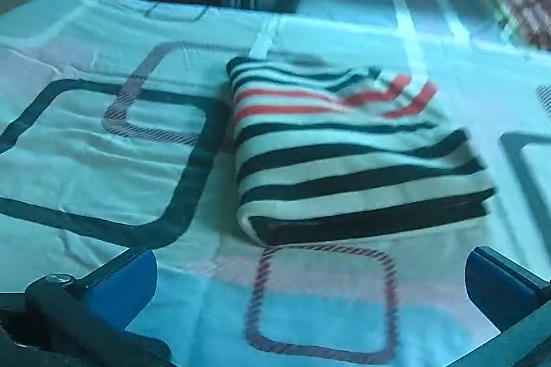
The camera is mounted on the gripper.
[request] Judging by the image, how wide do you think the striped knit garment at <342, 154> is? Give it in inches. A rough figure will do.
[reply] 8 inches
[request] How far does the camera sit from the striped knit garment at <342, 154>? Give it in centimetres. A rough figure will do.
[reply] 40 centimetres
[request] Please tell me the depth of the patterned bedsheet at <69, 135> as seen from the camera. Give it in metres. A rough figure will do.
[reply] 0.46 metres
